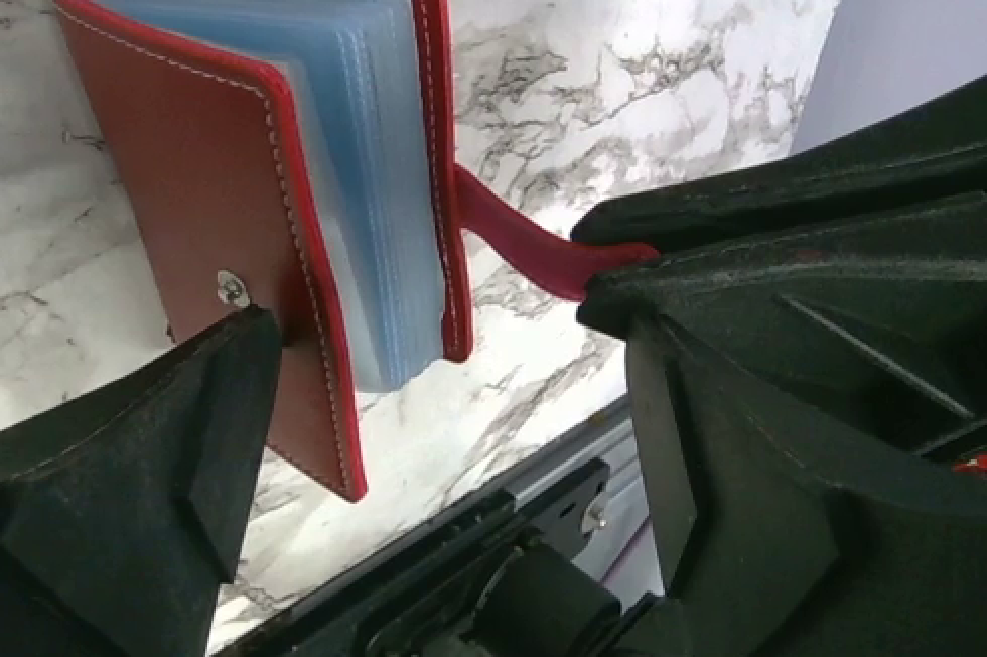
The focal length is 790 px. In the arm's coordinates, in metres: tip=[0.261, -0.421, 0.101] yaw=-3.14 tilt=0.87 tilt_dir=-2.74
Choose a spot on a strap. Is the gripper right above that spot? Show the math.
Strap: pixel (552, 263)
Where the gripper would land: (374, 283)
Gap right in the image ≈ 0.023 m
Gap up in the image ≈ 0.006 m
Image right, in the arm's axes = (cos(yaw), sin(yaw)) = (cos(-3.14), sin(-3.14)) = (-1.000, -0.002)
Image up, in the arm's axes = (-sin(yaw), cos(yaw)) = (0.002, -1.000)
Move = gap right × image right + gap up × image up = 0.023 × (-1.000, -0.002) + 0.006 × (0.002, -1.000) = (-0.023, -0.006) m
Target = tip + move = (0.261, -0.421) + (-0.023, -0.006) = (0.238, -0.427) m
Length of the move = √((-0.023)² + (-0.006)²) = 0.024 m
Lined up (within 0.02 m)? 0.024 ≥ 0.02, so no
